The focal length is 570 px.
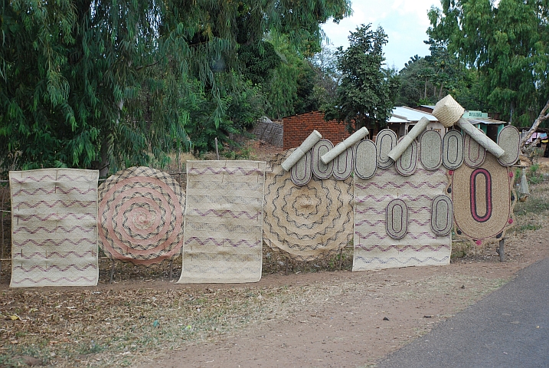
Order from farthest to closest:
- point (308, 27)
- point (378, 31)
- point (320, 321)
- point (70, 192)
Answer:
point (378, 31) → point (308, 27) → point (70, 192) → point (320, 321)

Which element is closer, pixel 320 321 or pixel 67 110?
pixel 320 321

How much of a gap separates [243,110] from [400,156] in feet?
61.8

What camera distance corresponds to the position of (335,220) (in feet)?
26.7

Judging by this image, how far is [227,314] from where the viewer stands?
21.0 ft

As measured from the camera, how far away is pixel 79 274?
800cm

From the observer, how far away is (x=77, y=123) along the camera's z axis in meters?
9.33

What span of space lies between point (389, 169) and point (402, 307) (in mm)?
2469

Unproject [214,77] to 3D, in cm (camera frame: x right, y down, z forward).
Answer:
(-121, -214, 1147)

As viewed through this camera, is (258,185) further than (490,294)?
Yes

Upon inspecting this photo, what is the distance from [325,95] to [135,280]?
102 ft

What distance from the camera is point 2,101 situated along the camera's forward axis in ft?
28.7

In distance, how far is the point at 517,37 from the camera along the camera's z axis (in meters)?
28.3

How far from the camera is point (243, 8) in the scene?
13.4m

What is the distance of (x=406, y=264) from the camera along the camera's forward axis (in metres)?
8.21

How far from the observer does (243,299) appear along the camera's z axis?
7043 millimetres

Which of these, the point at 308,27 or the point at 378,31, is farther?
the point at 378,31

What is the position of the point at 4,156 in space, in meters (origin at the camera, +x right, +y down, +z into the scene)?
(-4.75, -0.48, 10.00)

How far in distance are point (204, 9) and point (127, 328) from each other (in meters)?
6.26

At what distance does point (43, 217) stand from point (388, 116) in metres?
20.6

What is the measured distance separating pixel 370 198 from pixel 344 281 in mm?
1311

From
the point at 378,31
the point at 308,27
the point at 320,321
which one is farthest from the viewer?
the point at 378,31

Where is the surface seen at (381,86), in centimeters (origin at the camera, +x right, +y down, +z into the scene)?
(484, -441, 2564)
